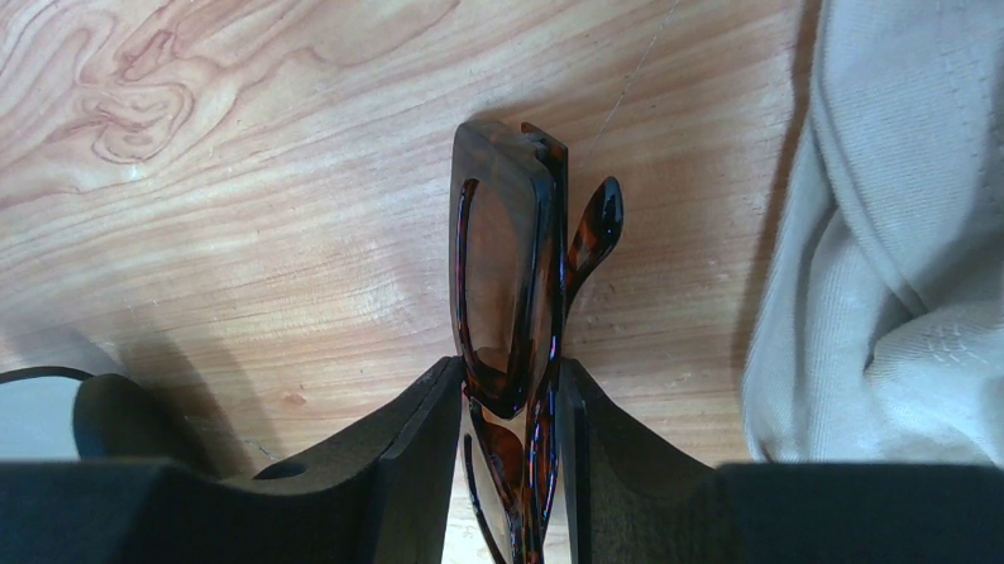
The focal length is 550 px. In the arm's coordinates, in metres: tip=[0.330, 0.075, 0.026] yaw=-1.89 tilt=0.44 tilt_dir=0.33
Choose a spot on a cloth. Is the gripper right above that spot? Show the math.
Cloth: pixel (909, 366)
Where the gripper would land: (509, 372)
Gap right in the picture ≈ 0.085 m
Gap up in the picture ≈ 0.030 m
Picture right, in the arm's axes = (cos(yaw), sin(yaw)) = (cos(-1.89), sin(-1.89)) = (-0.314, -0.949)
Picture up, in the arm's axes = (-sin(yaw), cos(yaw)) = (0.949, -0.314)
Move = gap right * picture right + gap up * picture up = 0.085 * (-0.314, -0.949) + 0.030 * (0.949, -0.314) = (0.002, -0.090) m
New position = tip + move = (0.330, 0.075) + (0.002, -0.090) = (0.332, -0.015) m
Distance to move = sqrt(0.002^2 + (-0.090)^2) = 0.090 m
Lined up (within 0.02 m)? 0.090 >= 0.02, so no
